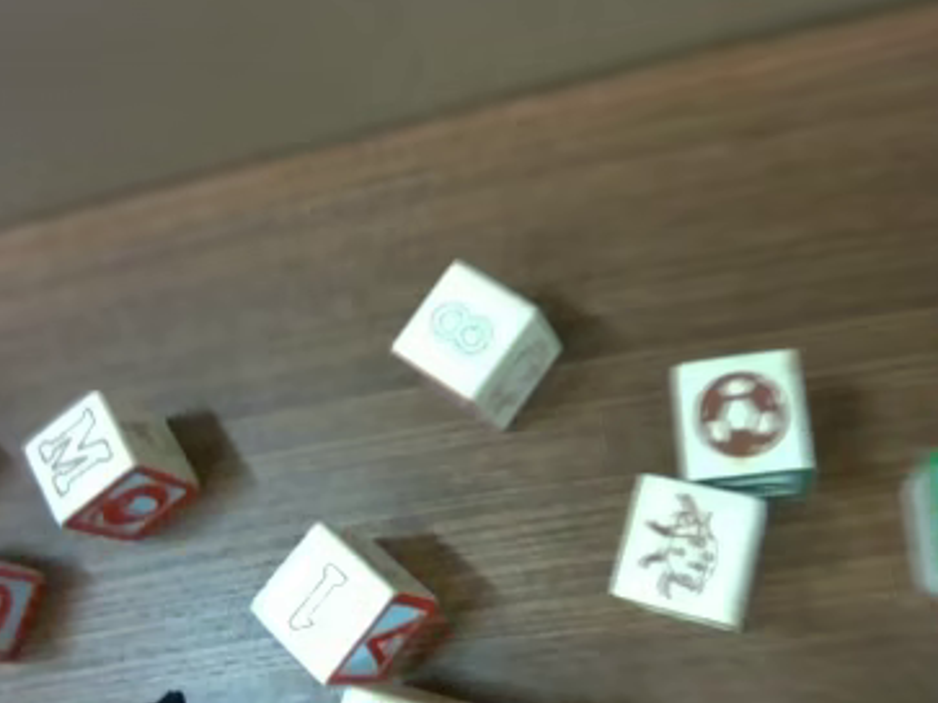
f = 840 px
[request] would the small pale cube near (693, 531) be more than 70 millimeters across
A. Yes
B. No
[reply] B
